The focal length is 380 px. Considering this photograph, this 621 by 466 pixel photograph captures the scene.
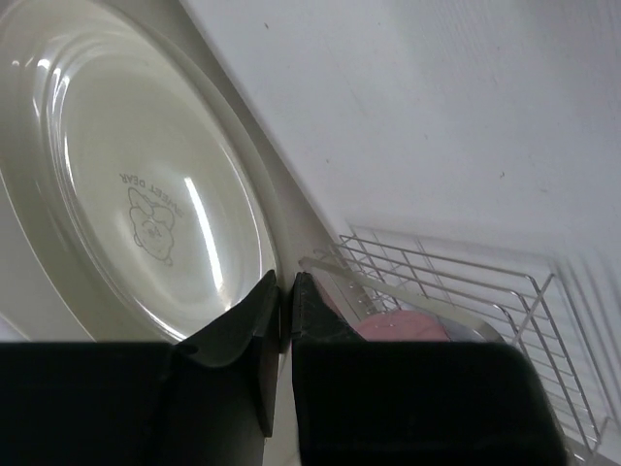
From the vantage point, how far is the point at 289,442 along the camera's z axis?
838 millimetres

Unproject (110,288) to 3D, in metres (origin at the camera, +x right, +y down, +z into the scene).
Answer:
(-0.116, 0.031, 0.228)

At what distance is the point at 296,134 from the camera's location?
0.612 metres

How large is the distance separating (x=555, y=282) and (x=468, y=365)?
0.423 meters

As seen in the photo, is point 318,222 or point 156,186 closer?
point 156,186

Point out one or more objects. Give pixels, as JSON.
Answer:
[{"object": "wire rack", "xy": [466, 291]}]

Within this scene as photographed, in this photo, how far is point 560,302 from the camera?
1.283ft

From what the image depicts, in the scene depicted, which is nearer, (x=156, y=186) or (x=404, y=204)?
(x=156, y=186)

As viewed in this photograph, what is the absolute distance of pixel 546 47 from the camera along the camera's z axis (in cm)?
24.6

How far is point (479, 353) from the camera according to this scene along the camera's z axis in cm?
3.3

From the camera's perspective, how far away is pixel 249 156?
0.133 metres

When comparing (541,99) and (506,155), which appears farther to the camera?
(506,155)

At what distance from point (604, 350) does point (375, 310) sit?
19.96 inches

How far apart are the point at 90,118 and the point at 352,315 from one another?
2.524 feet

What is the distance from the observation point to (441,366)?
0.106 ft

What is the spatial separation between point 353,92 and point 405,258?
0.281 metres

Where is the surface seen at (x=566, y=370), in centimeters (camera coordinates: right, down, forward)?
(32.0, 16.3, 45.9)

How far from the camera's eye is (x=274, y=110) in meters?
0.620
